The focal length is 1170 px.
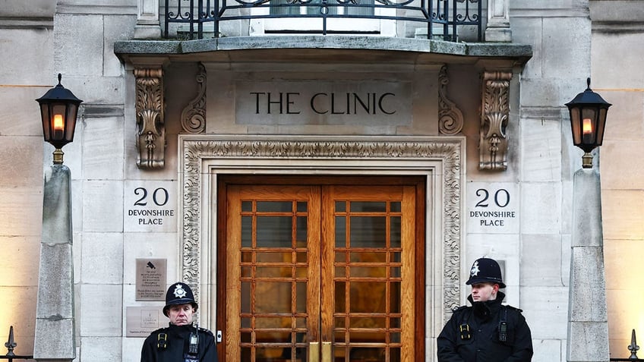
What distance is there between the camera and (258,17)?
11.6m

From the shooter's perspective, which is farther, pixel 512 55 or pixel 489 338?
pixel 512 55

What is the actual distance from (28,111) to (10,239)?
1.39 meters

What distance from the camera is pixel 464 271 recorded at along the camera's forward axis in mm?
12328

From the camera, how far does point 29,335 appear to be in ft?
41.2

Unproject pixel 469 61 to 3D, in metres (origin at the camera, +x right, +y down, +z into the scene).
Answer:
(1.54, -1.25, 12.21)

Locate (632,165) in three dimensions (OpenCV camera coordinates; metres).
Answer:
(3.35, -0.16, 12.61)

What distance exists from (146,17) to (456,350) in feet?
16.9

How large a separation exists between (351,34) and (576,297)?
361 centimetres

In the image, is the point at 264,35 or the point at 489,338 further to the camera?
the point at 264,35

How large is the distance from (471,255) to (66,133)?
442cm

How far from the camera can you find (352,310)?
12711mm

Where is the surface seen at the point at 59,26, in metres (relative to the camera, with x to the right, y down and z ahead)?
(-2.80, -1.64, 12.46)

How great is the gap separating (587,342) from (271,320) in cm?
347

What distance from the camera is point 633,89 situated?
12.6 metres

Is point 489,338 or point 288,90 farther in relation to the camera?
point 288,90

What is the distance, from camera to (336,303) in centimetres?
1271

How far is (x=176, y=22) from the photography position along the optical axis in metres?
12.3

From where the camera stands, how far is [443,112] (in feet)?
40.8

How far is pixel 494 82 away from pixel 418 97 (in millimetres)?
833

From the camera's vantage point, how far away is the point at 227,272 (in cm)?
1266
